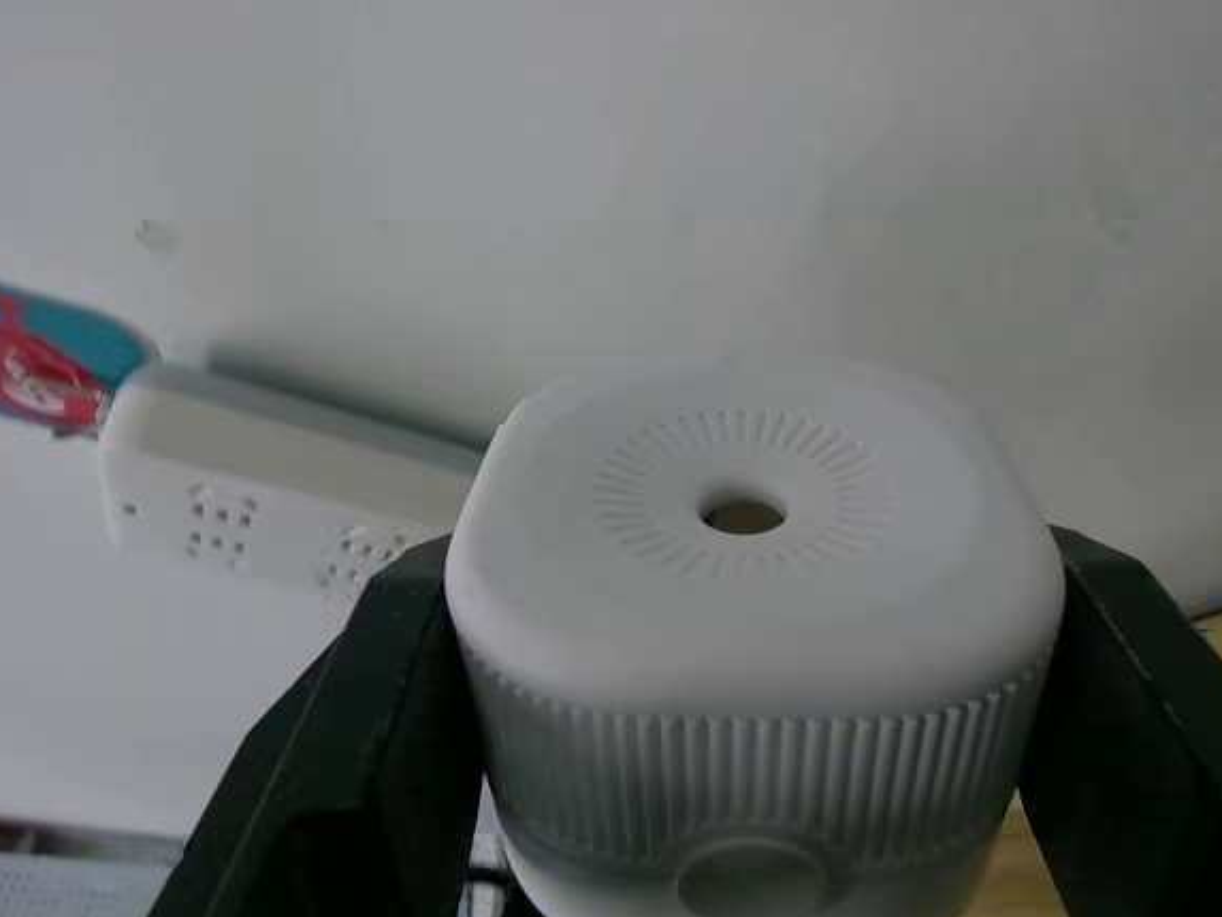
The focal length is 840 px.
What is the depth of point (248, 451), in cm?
22.4
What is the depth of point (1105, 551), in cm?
8.1
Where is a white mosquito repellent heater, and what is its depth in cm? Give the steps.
Position in the image: (758, 596)
Endpoints: (468, 665), (1046, 665)
Size in pixels = 1046 - 468 = 578 px
Real size: about 4.8 cm
Depth = focal length * real size / size in pixels = 840 * 4.8 / 578 = 7.0 cm
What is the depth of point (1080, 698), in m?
0.072
